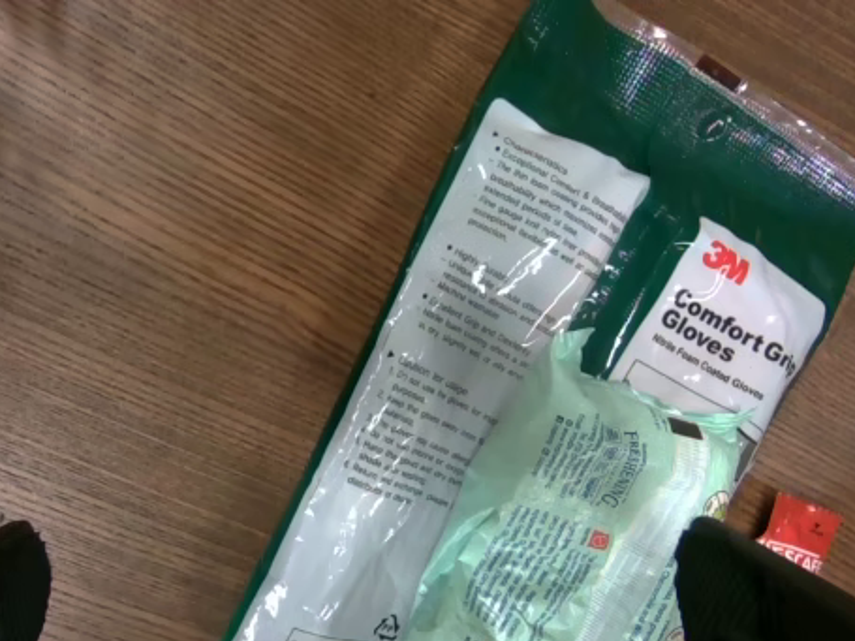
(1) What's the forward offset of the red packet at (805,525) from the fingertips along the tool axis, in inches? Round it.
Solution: Ignoring sideways offset, the red packet at (805,525) is ahead of the fingertips along the gripper's pointing direction by 3 in.
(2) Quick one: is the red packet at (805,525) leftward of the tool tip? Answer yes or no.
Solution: No.
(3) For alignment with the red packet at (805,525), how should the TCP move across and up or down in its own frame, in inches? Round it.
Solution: The alignment correction needed for the red packet at (805,525) in the gripper's own frame is 6 in to the right and 3 in down.
